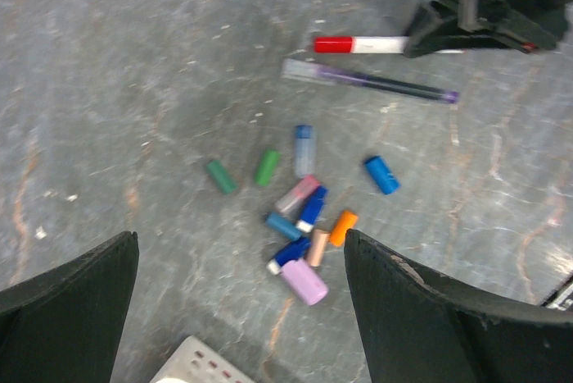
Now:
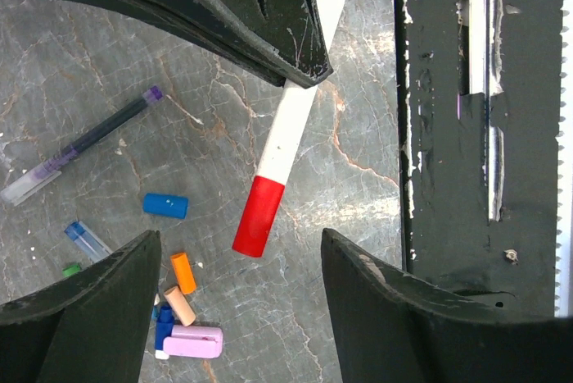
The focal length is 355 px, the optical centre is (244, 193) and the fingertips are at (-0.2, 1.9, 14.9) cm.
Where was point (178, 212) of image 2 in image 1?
[387, 187]
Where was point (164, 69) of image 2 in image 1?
[470, 87]
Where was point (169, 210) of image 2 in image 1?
[382, 180]
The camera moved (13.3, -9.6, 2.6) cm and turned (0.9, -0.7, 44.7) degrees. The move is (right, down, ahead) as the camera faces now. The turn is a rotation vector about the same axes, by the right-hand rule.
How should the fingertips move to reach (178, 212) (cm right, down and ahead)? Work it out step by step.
Same point in image 1: (387, 187)
Lens distortion: small
Without the rotation = (387, 187) rotated by (-0.9, 0.7, -44.7) degrees = (348, 91)
Shift in x = 348 - 178 = 170 px
Pixels from centre = 348 - 244 = 104 px
Depth = (focal length * move right - pixels from centre * move ahead) / shift = (355 * 13.3 - 104 * 2.6) / 170 = (4721.5 - 270.4) / 170 = 4451.1 / 170 = 26.2 cm
Right of the camera = (x - centre x) * depth / focal length = (178 - 244) * 26.2 / 355 = -4.9 cm
Down from the camera = (y - centre y) * depth / focal length = (212 - 193) * 26.2 / 355 = 1.4 cm
From the fingertips = (right, down, depth) - fingertips = (-4.9, 1.4, 26.2) - (-0.2, 1.9, 14.9) = (-4.7, -0.5, 11.3) cm
Would the fingertips close on that exact spot? no
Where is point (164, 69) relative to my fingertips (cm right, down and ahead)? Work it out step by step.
Same point in image 1: (470, 87)
Lens distortion: small
Without the rotation = (470, 87) rotated by (-0.9, 0.7, -44.7) degrees = (336, -37)
Shift in x = 336 - 164 = 172 px
Pixels from centre = 336 - 244 = 92 px
Depth = (focal length * move right - pixels from centre * move ahead) / shift = (355 * 13.3 - 92 * 2.6) / 172 = (4721.5 - 239.2) / 172 = 4482.3 / 172 = 26.1 cm
Right of the camera = (x - centre x) * depth / focal length = (164 - 244) * 26.1 / 355 = -5.9 cm
Down from the camera = (y - centre y) * depth / focal length = (69 - 193) * 26.1 / 355 = -9.1 cm
From the fingertips = (right, down, depth) - fingertips = (-5.9, -9.1, 26.1) - (-0.2, 1.9, 14.9) = (-5.7, -11.0, 11.2) cm
Would the fingertips close on that exact spot? no
